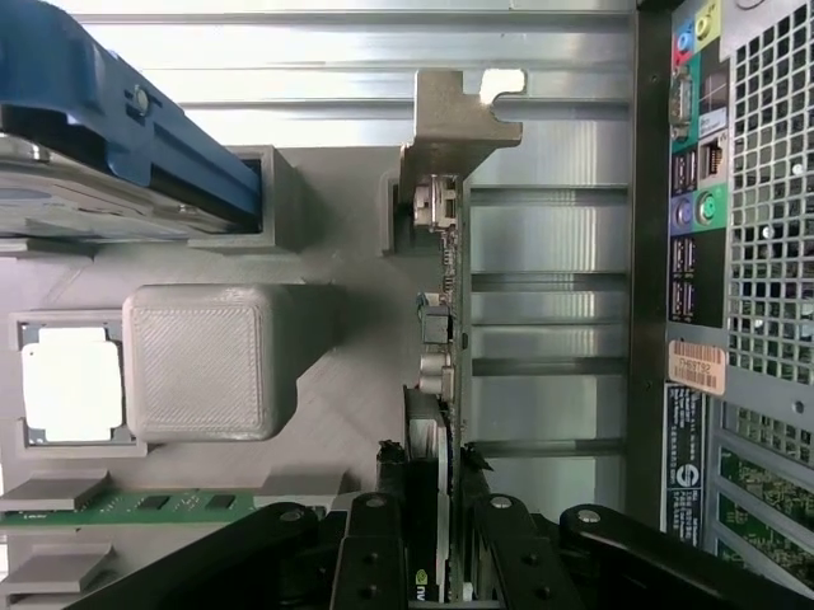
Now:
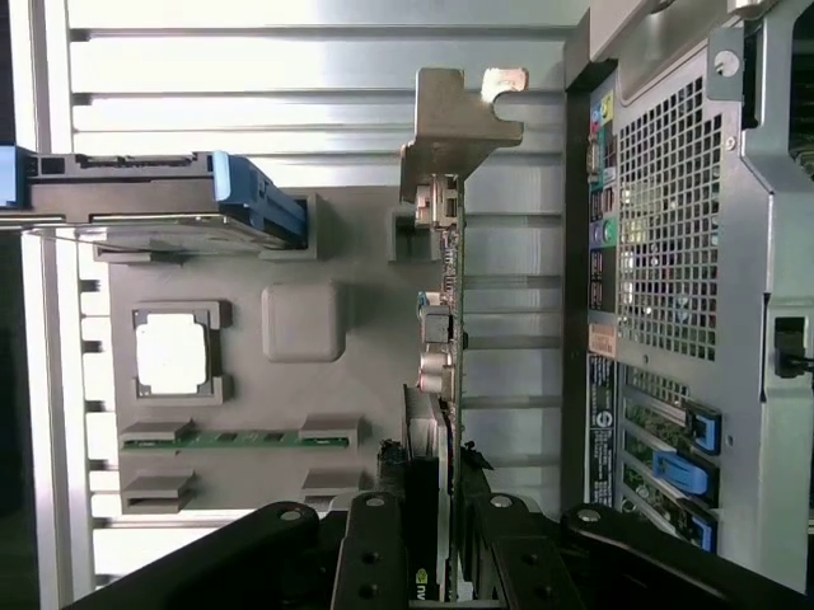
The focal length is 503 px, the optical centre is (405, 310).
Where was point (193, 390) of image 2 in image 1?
[106, 436]
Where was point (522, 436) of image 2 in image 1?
[565, 493]
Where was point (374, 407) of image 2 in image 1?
[364, 455]
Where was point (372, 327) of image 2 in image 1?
[360, 345]
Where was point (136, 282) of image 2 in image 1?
[27, 284]
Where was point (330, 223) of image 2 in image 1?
[301, 198]
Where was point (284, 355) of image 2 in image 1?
[164, 431]
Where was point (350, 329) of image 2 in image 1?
[330, 348]
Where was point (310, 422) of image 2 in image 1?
[275, 478]
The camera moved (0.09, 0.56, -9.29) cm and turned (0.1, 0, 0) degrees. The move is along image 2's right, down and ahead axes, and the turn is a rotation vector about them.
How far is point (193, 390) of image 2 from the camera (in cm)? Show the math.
Same point in image 1: (106, 436)
Lens distortion: small
Without the rotation = (106, 436) rotated by (-0.1, 0, 0) degrees = (106, 437)
Disparity in x = 106 - 193 = -87 px
Pixels from centre = 106 - 405 = -299 px
Depth = (focal length · move right - pixels from centre · move ahead) / disparity = (503 · 0.09 - (-299) · (-9.29)) / (-87) = (45.27 - 2777.71) / (-87) = -2732.44 / (-87) = 31.4 cm
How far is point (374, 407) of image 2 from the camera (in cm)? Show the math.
Same point in image 1: (364, 455)
Lens distortion: small
Without the rotation = (364, 455) rotated by (-0.1, 0, 0) degrees = (364, 456)
Disparity in y = 456 - 407 = 49 px
Pixels from centre = 456 - 310 = 146 px
Depth = (focal length · move down - pixels from centre · move ahead) / disparity = (503 · 0.56 - 146 · (-9.29)) / 49 = (281.68 - (-1356.34)) / 49 = 1638.02 / 49 = 33.4 cm
